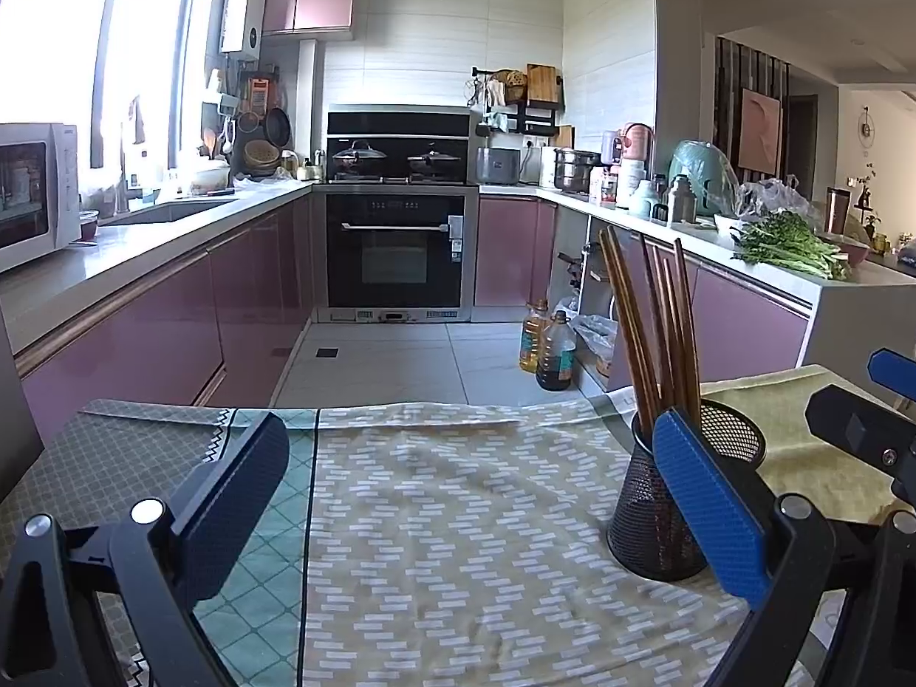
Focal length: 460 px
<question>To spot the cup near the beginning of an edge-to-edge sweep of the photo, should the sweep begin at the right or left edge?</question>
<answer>right</answer>
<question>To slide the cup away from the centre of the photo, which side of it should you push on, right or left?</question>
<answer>left</answer>
